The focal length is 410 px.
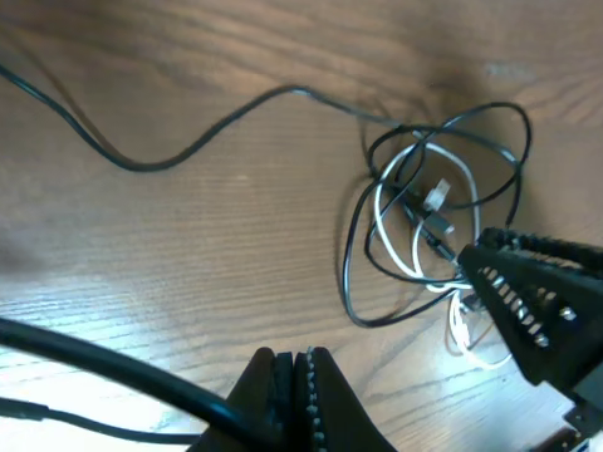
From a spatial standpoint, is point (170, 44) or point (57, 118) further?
point (170, 44)

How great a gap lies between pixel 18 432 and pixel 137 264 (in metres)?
0.099

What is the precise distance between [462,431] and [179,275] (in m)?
0.332

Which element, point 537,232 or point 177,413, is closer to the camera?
point 177,413

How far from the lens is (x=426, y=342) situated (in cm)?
36.3

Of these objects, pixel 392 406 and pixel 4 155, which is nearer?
pixel 4 155

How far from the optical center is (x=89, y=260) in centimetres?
21.1

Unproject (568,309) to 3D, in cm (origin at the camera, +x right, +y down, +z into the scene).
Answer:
(13.5, 4.2, 20.7)

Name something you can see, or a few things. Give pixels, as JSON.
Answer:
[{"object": "thin black cord", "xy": [143, 167]}]

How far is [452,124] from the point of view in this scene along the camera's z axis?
365mm

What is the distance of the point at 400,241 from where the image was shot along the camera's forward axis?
338 millimetres

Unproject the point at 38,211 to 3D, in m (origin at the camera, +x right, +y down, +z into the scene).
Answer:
(-0.130, -0.007, 0.197)

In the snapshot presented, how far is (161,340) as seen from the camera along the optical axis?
0.770ft

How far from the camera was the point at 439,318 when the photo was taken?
0.371 metres

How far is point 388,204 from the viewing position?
1.071ft

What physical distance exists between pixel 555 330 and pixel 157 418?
22.5 cm

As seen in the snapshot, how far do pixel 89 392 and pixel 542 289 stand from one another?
25.2 centimetres

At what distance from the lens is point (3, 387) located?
0.634 feet
